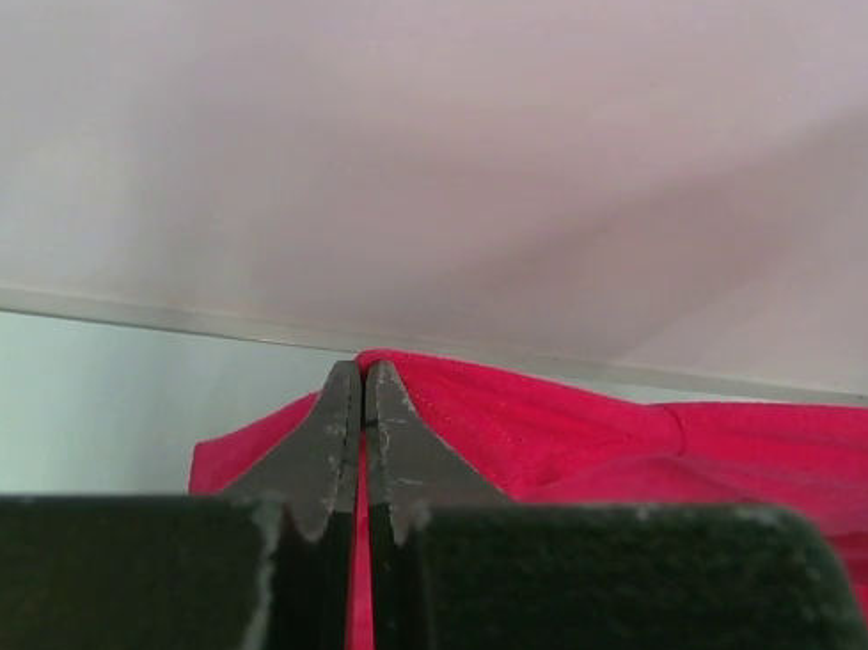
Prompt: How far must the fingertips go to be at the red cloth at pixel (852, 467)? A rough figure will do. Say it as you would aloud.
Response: Seventeen centimetres.

